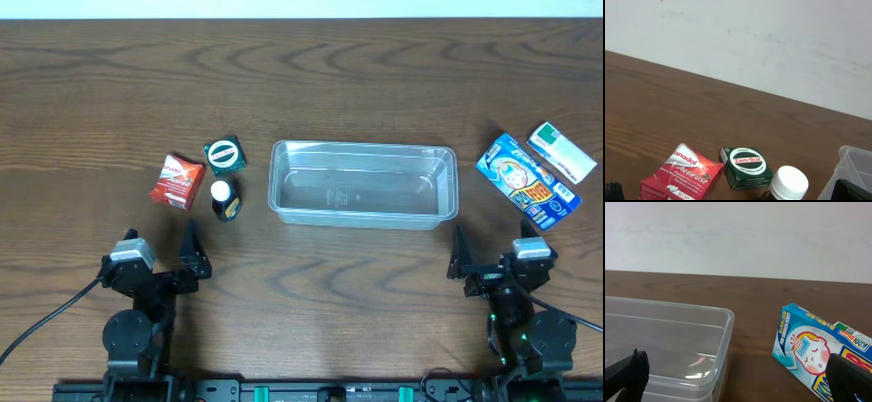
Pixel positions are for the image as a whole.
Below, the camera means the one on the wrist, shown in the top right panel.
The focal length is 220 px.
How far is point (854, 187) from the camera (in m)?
0.08
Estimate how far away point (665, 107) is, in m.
0.46
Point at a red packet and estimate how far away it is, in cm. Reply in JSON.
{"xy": [682, 184], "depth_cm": 25.9}
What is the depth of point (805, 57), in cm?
58.8
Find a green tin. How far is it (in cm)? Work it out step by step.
Location: (746, 166)
Endpoints: (744, 147), (748, 188)
Apparent span = √((748 - 744)² + (188 - 147)²) = 41 px
True span ≈ 6.6 cm
Distance = focal length × true span / apparent span = 220 × 6.6 / 41 = 35.4 cm
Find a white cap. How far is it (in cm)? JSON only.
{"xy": [790, 184], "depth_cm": 19.1}
